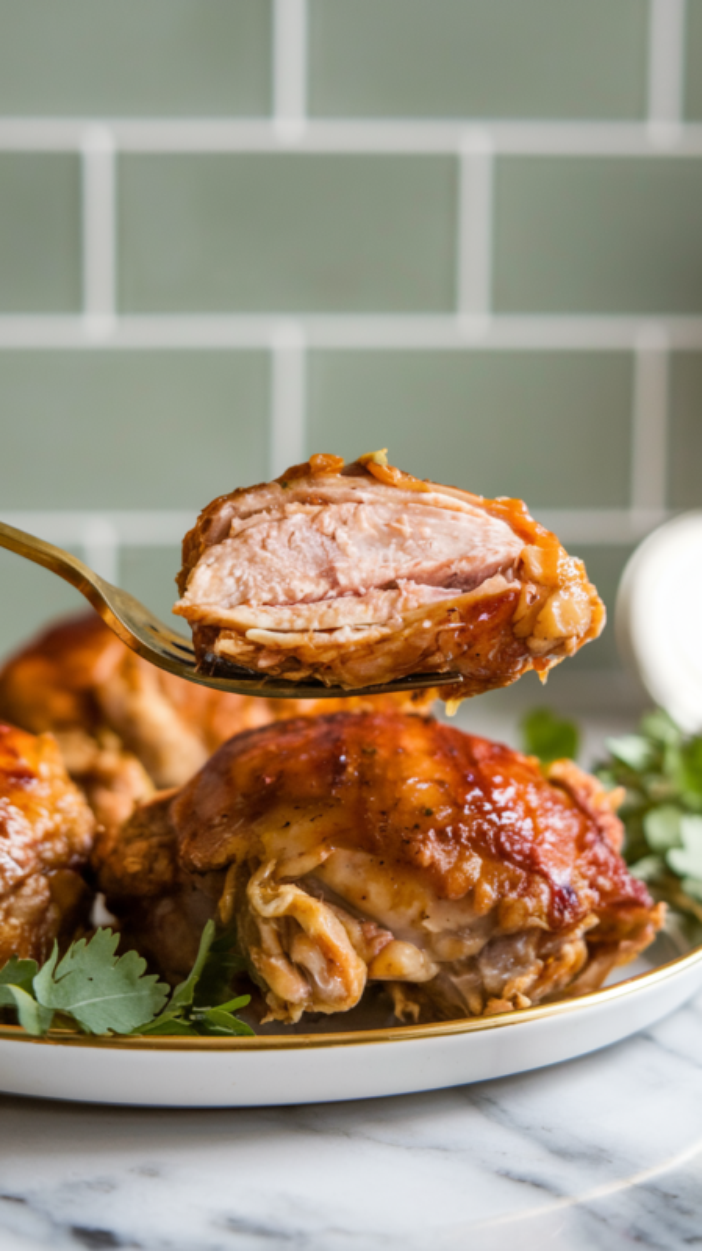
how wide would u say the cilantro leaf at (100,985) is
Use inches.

The cilantro leaf at (100,985) has a width of 1.0 inches.

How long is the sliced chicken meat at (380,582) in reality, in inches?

In the real world, the longest dimension of the sliced chicken meat at (380,582) is about 3.4 inches.

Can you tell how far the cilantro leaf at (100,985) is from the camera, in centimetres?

Seen from the camera, the cilantro leaf at (100,985) lies at a depth of 35.2 centimetres.

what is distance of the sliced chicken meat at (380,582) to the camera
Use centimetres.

In camera coordinates, the sliced chicken meat at (380,582) has a depth of 36.4 centimetres.

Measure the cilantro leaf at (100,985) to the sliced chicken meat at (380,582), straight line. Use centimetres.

The Euclidean distance from the cilantro leaf at (100,985) to the sliced chicken meat at (380,582) measures 10.0 centimetres.

